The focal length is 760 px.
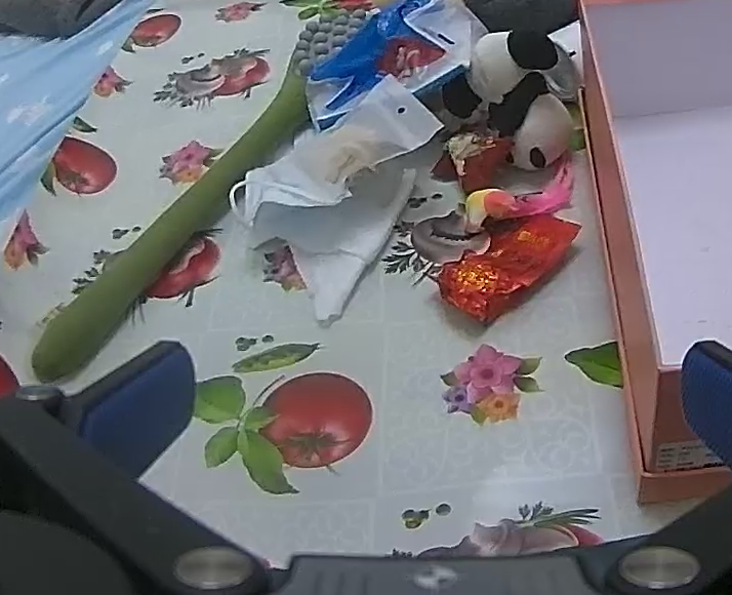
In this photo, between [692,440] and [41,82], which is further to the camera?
[41,82]

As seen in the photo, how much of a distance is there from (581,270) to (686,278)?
0.071m

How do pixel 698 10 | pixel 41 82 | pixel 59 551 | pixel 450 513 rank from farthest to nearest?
pixel 41 82, pixel 698 10, pixel 450 513, pixel 59 551

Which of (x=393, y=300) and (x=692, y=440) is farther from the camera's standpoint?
(x=393, y=300)

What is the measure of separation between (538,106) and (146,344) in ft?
1.110

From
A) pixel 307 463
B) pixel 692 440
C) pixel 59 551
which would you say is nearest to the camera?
pixel 59 551

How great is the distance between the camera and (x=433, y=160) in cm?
60.7

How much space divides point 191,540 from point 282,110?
0.620 m

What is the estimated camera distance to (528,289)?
0.496 m

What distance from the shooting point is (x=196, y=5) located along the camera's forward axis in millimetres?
862

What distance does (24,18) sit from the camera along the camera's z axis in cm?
95.0

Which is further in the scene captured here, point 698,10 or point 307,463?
point 698,10

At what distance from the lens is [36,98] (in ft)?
2.684

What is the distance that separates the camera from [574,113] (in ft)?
1.945

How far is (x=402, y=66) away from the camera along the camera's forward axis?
1.887 feet

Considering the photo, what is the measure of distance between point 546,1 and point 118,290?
0.425 meters

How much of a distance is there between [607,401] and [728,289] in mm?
114

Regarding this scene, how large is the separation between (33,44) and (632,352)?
883 mm

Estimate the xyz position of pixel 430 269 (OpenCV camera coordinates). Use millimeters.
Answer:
(45, -20, 533)

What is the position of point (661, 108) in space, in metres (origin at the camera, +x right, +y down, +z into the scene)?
(0.241, -0.151, 0.575)

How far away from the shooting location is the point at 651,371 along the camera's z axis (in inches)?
12.43

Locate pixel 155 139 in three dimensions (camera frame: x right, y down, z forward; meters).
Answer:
(-0.207, -0.148, 0.710)

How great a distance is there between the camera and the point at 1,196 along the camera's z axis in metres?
0.687
